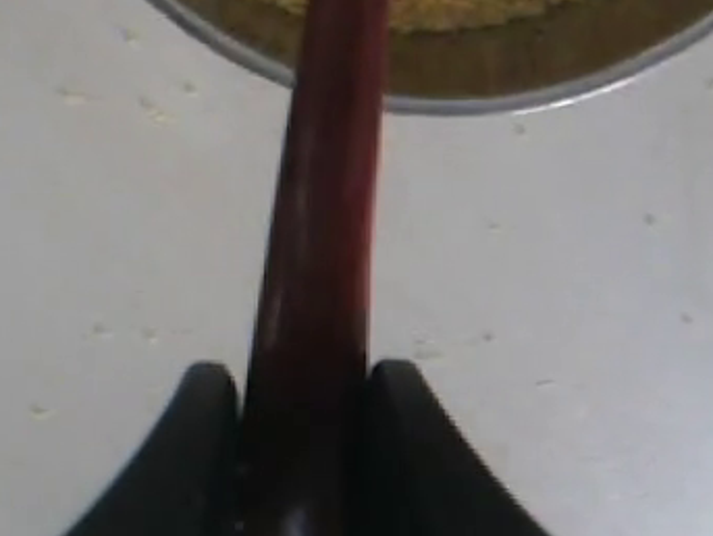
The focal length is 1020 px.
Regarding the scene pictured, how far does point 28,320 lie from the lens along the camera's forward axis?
231 millimetres

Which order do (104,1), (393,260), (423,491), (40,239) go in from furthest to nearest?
(393,260)
(40,239)
(104,1)
(423,491)

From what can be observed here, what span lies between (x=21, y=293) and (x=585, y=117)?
0.134 m

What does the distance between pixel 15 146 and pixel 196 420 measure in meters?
0.129

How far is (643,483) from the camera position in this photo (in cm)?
29.5

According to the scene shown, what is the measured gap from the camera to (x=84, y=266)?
0.747ft

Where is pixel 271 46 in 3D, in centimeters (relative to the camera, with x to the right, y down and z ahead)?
(-1.3, -3.3, 15.2)

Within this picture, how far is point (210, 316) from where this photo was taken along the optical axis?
0.241 m

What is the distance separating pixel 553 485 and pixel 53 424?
0.438 feet

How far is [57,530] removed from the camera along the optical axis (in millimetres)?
261

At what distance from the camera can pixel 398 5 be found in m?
0.170

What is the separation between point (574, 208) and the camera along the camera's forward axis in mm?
248

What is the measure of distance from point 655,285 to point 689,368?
0.095ft

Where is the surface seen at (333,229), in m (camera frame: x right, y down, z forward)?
(-0.002, -0.004, 0.107)

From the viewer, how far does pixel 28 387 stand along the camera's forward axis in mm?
240

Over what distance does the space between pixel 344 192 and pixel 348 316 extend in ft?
0.043

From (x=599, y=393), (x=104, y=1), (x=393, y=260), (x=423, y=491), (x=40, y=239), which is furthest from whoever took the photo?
(x=599, y=393)

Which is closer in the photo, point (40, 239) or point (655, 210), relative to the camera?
point (40, 239)

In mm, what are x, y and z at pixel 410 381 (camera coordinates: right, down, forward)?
(6, 12, 115)

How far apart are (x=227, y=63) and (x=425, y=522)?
14.4 cm

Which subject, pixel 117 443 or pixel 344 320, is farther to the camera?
pixel 117 443

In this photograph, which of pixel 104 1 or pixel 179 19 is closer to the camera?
pixel 179 19

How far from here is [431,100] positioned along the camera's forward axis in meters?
0.157
